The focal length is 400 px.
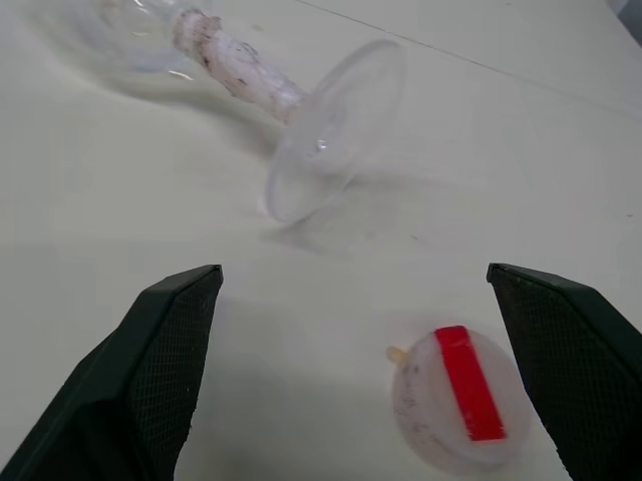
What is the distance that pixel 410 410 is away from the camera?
4.41 inches

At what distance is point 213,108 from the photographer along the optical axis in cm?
17.2

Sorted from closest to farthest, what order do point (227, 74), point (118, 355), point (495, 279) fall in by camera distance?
1. point (118, 355)
2. point (495, 279)
3. point (227, 74)

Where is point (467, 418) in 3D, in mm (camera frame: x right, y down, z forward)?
(41, 48, 107)

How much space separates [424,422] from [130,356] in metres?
0.082

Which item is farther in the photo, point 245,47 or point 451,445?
point 245,47

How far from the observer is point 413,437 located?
11.1 centimetres

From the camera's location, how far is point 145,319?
0.068 meters

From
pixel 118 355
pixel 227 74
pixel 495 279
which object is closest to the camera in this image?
pixel 118 355

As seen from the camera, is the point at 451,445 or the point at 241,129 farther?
the point at 241,129

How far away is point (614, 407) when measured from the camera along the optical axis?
61mm

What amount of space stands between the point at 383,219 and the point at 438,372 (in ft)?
0.227

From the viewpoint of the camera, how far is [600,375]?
0.208ft

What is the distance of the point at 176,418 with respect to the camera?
0.234 ft

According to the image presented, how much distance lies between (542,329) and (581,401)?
15 mm

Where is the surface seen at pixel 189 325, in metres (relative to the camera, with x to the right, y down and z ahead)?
(-0.026, 0.017, 0.079)

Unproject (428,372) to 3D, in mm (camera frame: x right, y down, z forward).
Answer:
(32, 38, 114)

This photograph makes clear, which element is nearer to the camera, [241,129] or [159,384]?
[159,384]

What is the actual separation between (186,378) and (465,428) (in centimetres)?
7.6

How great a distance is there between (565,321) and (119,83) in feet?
0.587

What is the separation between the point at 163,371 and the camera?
6.7 centimetres

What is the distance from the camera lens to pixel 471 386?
0.111 metres
